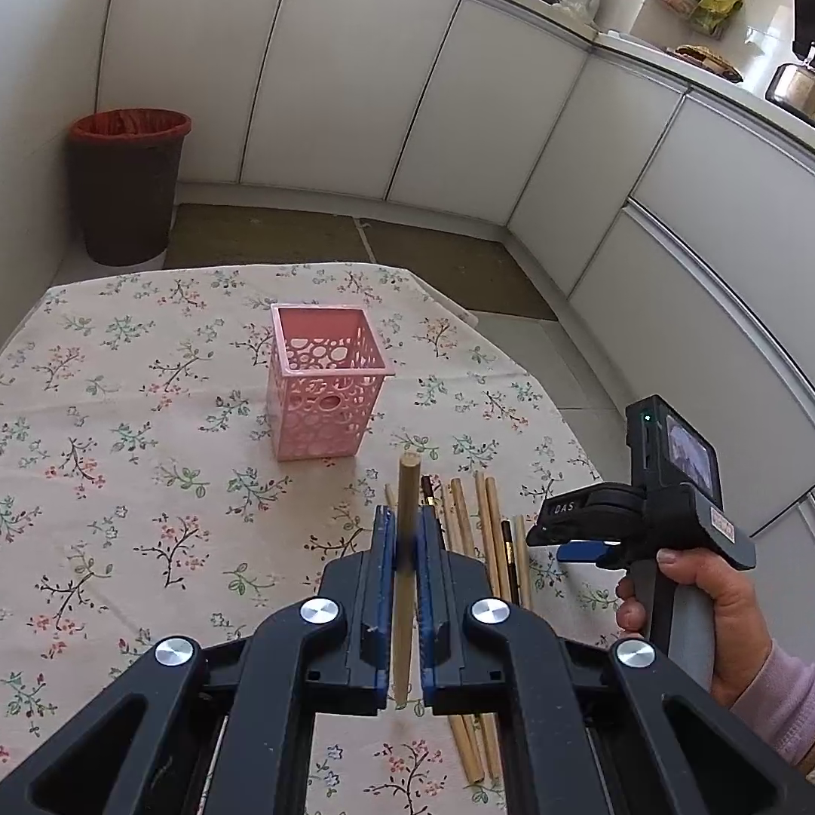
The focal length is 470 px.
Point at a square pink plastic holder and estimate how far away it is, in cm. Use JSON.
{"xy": [323, 375], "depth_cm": 29.9}
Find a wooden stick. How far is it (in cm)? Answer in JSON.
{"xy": [410, 463], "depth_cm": 13.2}
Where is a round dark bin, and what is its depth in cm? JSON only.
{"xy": [126, 154], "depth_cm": 64.2}
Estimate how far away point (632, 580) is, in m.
0.249
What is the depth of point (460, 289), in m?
1.158
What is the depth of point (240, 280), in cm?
47.4
